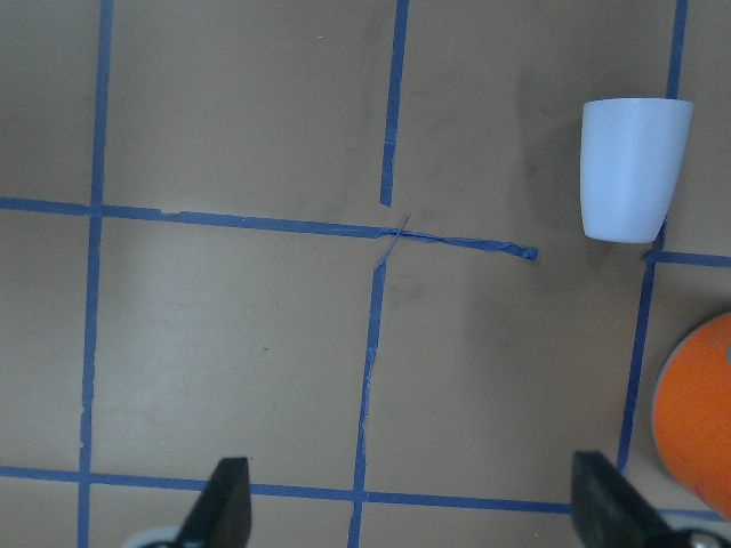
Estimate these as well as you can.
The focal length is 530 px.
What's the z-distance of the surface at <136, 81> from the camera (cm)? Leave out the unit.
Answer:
43.6
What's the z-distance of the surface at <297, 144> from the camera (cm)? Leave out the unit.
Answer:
44.5
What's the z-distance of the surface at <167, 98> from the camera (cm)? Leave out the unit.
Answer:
43.8
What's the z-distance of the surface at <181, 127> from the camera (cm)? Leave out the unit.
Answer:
44.1
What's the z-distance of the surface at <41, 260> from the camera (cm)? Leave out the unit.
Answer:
44.9
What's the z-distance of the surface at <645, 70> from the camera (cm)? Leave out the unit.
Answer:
44.7
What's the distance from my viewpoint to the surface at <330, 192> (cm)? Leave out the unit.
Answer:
45.0
